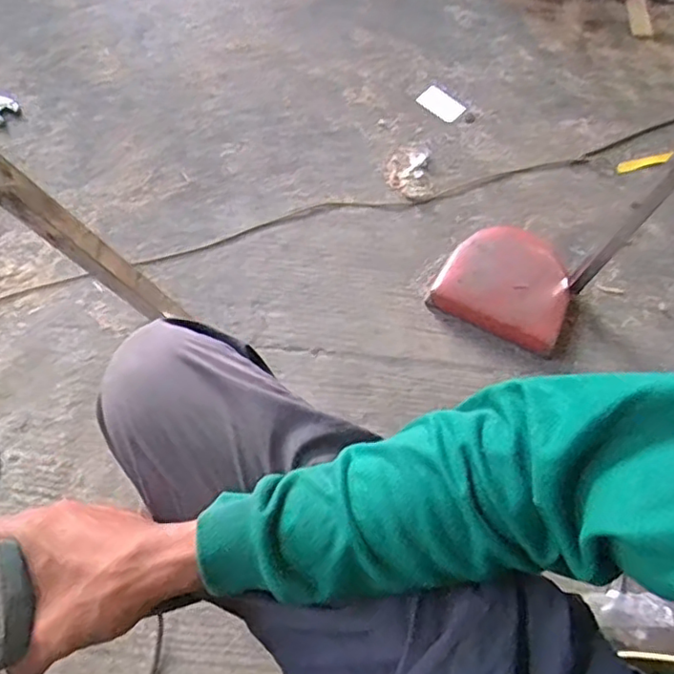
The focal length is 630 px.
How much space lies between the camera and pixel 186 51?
58.16 inches

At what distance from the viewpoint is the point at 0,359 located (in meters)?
1.113

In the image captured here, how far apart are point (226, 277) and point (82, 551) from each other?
87.0 centimetres

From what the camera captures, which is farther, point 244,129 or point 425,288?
point 244,129

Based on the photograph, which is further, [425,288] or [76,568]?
[425,288]

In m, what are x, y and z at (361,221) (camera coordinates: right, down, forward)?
(0.049, -0.234, 1.272)

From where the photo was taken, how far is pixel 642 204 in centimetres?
133.3

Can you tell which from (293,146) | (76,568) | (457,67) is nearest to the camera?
(76,568)

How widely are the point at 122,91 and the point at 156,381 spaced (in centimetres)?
115.1

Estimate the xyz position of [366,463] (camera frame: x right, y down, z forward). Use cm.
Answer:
(1.8, 7.8, 38.7)

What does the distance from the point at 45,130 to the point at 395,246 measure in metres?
0.801

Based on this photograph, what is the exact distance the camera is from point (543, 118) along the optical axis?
148.9 centimetres

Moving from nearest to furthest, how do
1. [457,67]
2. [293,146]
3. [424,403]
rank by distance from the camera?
[424,403] < [293,146] < [457,67]

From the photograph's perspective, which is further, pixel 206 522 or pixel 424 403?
pixel 424 403

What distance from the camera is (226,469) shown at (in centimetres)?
42.9

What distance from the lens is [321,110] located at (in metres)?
1.411

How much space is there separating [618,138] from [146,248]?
1110mm

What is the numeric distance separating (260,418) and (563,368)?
2.879 ft

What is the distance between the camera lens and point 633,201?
133.9 cm

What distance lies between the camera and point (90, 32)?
149.0 centimetres

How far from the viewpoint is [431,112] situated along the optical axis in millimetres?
1441

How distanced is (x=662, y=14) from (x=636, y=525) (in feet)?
6.182

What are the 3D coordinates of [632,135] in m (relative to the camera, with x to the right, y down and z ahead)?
(0.696, -0.476, 1.486)
